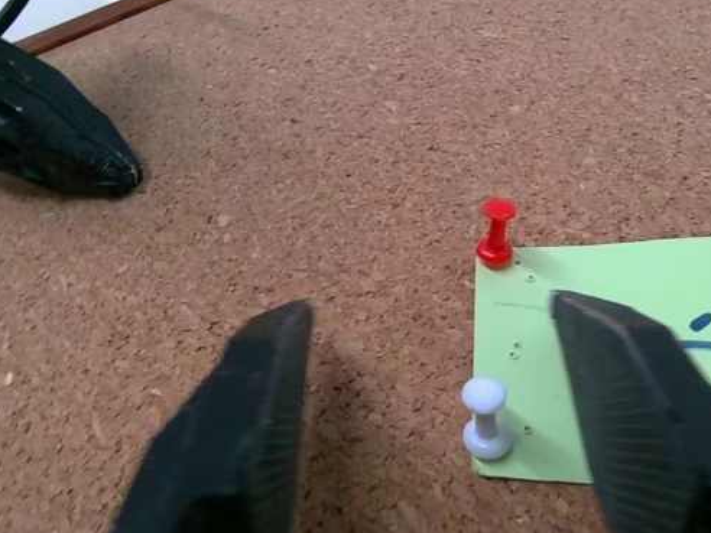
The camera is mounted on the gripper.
larger camera distance the spot at x=269, y=207 or the spot at x=328, y=33 ... the spot at x=328, y=33
Euclidean distance the spot at x=625, y=12 to the spot at x=607, y=168 ... 8 cm
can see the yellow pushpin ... false
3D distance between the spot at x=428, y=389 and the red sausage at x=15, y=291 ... not found
